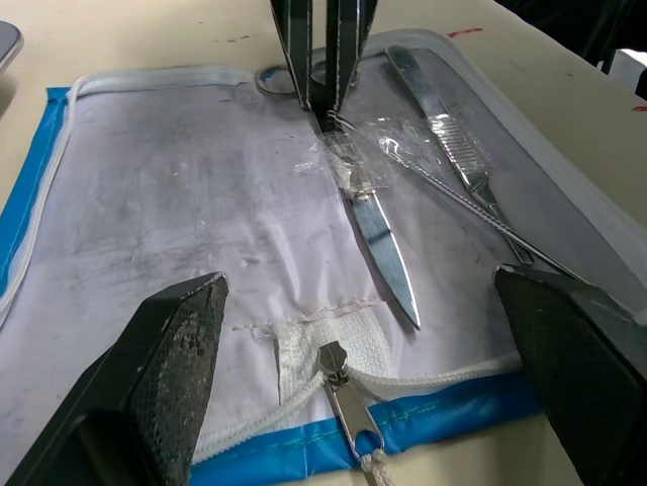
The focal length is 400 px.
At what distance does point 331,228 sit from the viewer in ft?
0.388

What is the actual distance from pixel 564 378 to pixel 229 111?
141mm

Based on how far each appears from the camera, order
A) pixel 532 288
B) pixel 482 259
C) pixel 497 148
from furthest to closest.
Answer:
pixel 497 148 → pixel 482 259 → pixel 532 288

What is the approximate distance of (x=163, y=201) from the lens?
0.407 feet

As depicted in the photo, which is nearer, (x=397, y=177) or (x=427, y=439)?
(x=427, y=439)

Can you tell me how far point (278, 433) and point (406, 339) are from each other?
3.6 cm

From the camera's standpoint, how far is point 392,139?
0.454 ft

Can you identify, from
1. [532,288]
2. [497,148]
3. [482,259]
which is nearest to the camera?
[532,288]

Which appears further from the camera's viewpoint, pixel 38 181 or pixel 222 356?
pixel 38 181

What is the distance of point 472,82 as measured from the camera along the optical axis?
16.1 cm

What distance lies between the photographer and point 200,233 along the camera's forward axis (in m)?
0.117

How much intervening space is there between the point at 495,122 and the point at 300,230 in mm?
84

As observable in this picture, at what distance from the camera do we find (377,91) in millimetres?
159

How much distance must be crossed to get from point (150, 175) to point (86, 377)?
0.087 m

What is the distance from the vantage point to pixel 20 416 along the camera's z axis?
83 millimetres

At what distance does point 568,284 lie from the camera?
7.6 centimetres

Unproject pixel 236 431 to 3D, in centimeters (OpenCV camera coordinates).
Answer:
(-1.8, 4.0, 8.3)

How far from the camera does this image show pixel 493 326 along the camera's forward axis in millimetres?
96

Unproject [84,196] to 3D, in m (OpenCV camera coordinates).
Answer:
(-0.076, -0.015, 0.125)

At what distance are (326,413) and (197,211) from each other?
2.82 inches

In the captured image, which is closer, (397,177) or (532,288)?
(532,288)

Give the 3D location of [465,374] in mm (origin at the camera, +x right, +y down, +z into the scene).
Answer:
(32, 29, 88)

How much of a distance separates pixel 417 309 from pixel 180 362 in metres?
0.057
